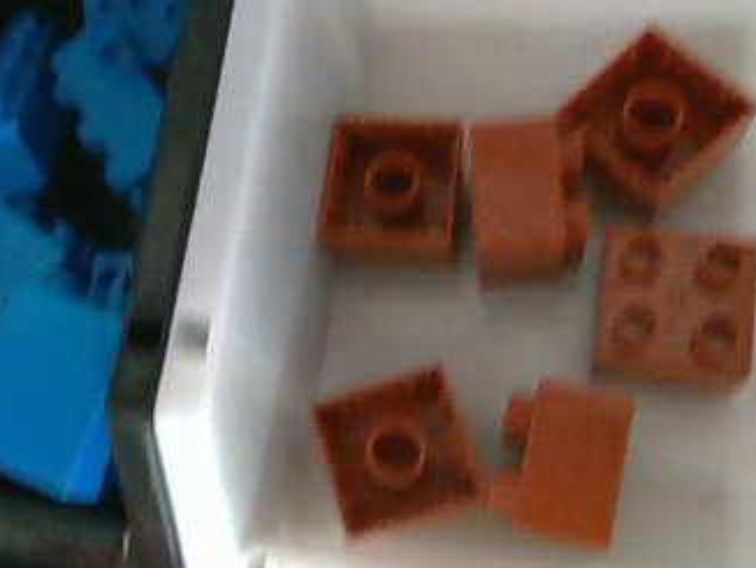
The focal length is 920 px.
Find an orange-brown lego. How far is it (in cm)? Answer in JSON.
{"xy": [657, 117], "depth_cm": 21.2}
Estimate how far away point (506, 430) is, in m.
0.192
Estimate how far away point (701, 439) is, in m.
0.206
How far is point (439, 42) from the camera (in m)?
0.251
